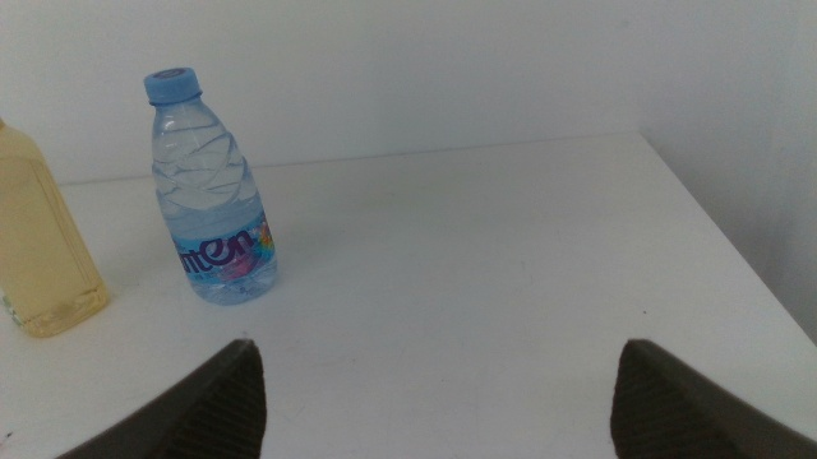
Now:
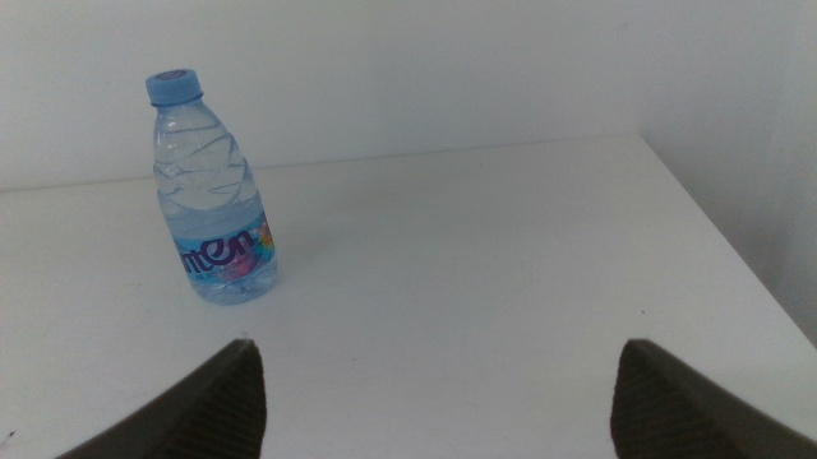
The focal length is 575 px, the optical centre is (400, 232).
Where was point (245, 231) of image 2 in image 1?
[244, 231]
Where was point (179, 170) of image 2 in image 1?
[177, 169]
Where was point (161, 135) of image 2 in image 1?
[159, 134]
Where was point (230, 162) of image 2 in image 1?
[229, 161]
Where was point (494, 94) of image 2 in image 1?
[494, 93]
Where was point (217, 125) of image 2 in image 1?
[216, 124]
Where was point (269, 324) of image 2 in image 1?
[269, 324]
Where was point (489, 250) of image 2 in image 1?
[489, 249]
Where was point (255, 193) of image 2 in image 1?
[255, 192]
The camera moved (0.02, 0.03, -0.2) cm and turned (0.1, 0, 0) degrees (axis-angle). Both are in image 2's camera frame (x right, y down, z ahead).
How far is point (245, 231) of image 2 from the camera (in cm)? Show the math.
Match in image 1: (244, 231)
Lens distortion: small
Corrected for the turn = (244, 231) rotated by (-0.1, 0, 0) degrees = (244, 232)
Disparity in x = 244 - 245 = -1 px, too small to triangulate
Depth by eye ~ 40.3 cm
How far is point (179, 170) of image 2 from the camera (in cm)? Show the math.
Match in image 1: (177, 169)
Lens distortion: small
Corrected for the turn = (177, 169) rotated by (-0.1, 0, 0) degrees = (177, 170)
Disparity in x = 177 - 179 = -2 px, too small to triangulate
Depth by eye ~ 37.4 cm
